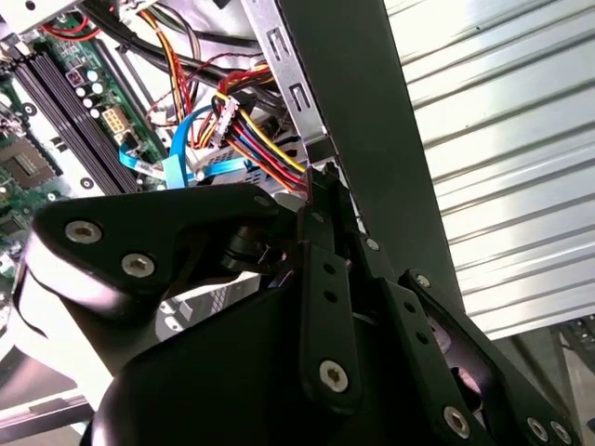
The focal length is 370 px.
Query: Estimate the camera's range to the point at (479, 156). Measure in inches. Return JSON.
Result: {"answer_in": 13.6}
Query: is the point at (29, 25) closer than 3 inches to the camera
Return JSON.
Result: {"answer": false}
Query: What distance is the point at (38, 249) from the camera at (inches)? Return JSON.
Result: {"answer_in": 2.6}
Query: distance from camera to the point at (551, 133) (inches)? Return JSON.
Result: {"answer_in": 13.1}
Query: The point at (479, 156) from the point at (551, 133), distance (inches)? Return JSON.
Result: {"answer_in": 2.6}
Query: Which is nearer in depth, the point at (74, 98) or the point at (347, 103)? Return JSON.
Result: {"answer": "point at (347, 103)"}
